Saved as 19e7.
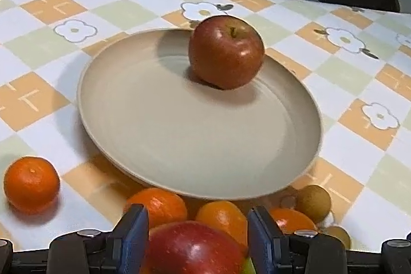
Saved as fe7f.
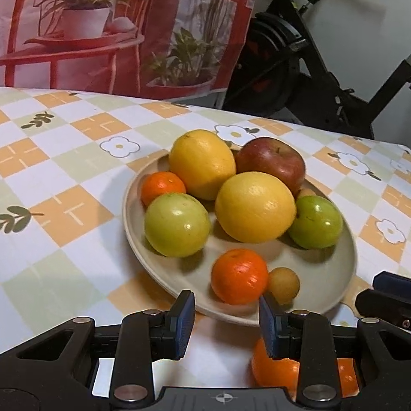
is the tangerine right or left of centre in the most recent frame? right
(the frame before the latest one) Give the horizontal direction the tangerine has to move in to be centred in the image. right
